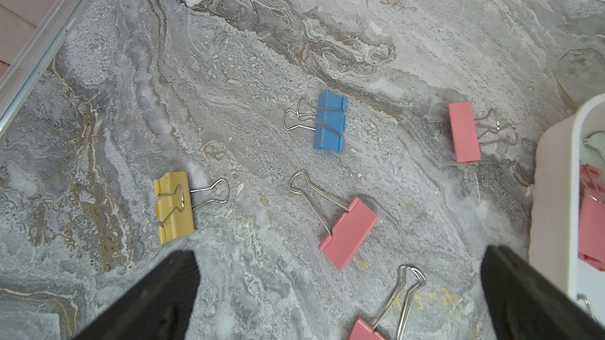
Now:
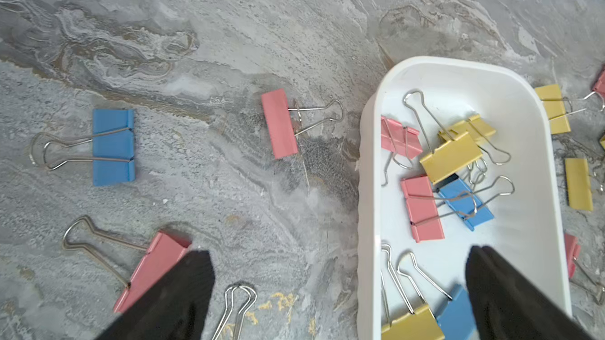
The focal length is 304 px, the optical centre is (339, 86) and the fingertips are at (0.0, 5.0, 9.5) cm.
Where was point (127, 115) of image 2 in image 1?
[343, 101]
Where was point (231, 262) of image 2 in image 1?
[405, 244]
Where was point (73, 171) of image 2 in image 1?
[300, 134]
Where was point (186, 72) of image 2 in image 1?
[384, 76]
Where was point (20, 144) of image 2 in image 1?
[271, 107]
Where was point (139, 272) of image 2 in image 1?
[339, 225]
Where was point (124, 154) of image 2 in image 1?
[338, 129]
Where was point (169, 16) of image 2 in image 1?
[376, 31]
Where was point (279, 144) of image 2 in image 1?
[463, 150]
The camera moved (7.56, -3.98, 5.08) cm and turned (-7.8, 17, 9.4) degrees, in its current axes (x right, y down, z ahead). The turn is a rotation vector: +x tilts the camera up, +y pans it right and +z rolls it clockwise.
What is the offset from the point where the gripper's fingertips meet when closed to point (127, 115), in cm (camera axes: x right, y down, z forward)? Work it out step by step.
Same point in image 1: (343, 101)
Lens distortion: small
With the camera's turn undone = (343, 101) rotated by (7.8, -17, -9.4) degrees = (250, 66)
Shift in x = 250 - 127 = 123 px
Pixels from centre = 250 - 339 = -89 px
Depth = (focal length * move right - pixels from centre * move ahead) / shift = (304 * 7.56 - (-89) * 5.08) / 123 = (2298.24 - (-452.12)) / 123 = 2750.36 / 123 = 22.4 cm
Right of the camera = (x - centre x) * depth / focal length = (127 - 339) * 22.4 / 304 = -15.6 cm
Down from the camera = (y - centre y) * depth / focal length = (115 - 86) * 22.4 / 304 = 2.1 cm
Offset = (right, down, depth) - fingertips = (-15.6, 2.1, 22.4) - (0.0, 5.0, 9.5) = (-15.6, -2.9, 12.9) cm
Between the fingers? no
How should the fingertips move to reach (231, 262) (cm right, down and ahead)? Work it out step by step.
Same point in image 1: (405, 244)
Lens distortion: small
With the camera's turn undone = (405, 244) rotated by (7.8, -17, -9.4) degrees = (332, 186)
Shift in x = 332 - 231 = 101 px
Pixels from centre = 332 - 339 = -7 px
Depth = (focal length * move right - pixels from centre * move ahead) / shift = (304 * 7.56 - (-7) * 5.08) / 101 = (2298.24 - (-35.56)) / 101 = 2333.8 / 101 = 23.1 cm
Right of the camera ≈ -8.3 cm
Down from the camera ≈ 12.5 cm
Offset = (right, down, depth) - fingertips = (-8.3, 12.5, 23.1) - (0.0, 5.0, 9.5) = (-8.3, 7.5, 13.6) cm
Between the fingers? no
